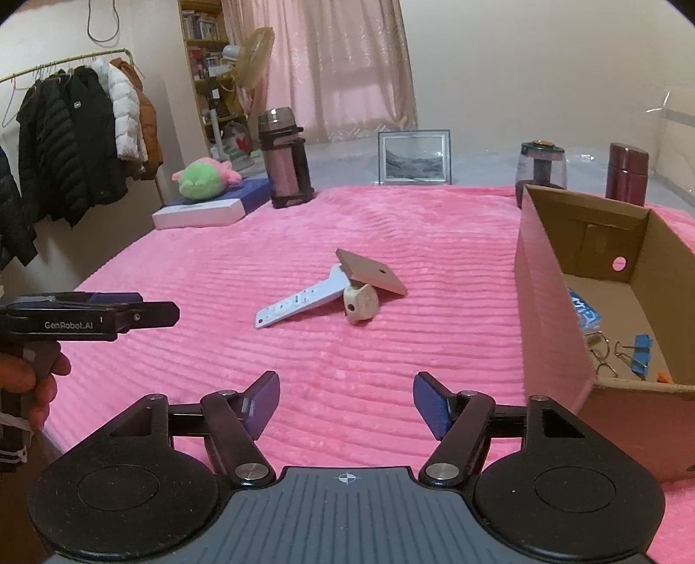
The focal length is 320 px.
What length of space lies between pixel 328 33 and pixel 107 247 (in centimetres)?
192.9

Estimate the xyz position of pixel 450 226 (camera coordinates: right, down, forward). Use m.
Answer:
(0.200, -0.138, 0.585)

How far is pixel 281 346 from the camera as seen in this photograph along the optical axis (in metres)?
0.391

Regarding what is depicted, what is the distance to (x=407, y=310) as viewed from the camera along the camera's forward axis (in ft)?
1.340

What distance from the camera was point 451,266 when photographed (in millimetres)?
474

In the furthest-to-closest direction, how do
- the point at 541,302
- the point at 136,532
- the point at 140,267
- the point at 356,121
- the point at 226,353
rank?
the point at 356,121 > the point at 140,267 > the point at 226,353 > the point at 541,302 > the point at 136,532

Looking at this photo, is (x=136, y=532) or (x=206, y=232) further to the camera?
(x=206, y=232)

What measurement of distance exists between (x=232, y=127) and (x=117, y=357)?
87.46 inches

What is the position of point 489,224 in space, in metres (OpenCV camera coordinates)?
(0.278, -0.143, 0.573)

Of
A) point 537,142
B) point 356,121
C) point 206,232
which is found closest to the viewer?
point 537,142

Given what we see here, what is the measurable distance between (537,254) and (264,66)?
6.765 ft

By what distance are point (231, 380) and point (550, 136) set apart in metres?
1.493

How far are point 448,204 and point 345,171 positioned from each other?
1.901 ft

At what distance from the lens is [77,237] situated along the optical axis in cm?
118.4

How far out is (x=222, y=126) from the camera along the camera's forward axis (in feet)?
6.627

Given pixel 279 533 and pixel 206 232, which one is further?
pixel 206 232

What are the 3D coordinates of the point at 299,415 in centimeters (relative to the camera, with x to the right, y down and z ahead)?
(-4.4, 11.1, 29.7)

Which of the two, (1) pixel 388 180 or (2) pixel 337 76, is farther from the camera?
(2) pixel 337 76

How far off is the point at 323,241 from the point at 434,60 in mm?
1088

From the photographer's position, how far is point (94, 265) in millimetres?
1307

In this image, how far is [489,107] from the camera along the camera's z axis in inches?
43.84

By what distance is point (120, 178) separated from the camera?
1.046m

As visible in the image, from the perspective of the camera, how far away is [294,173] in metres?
0.835
